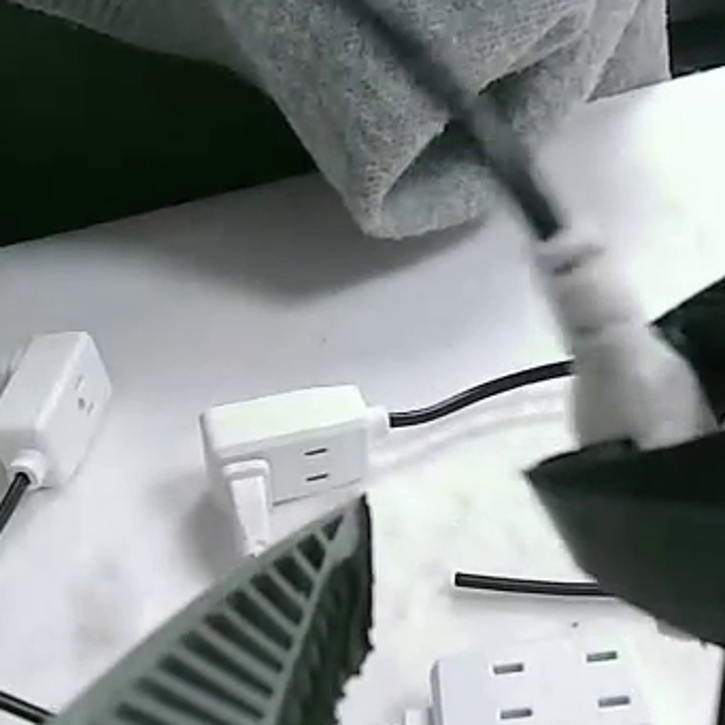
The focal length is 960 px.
[INFO] true width of the plug at (56, 398): 1 inch
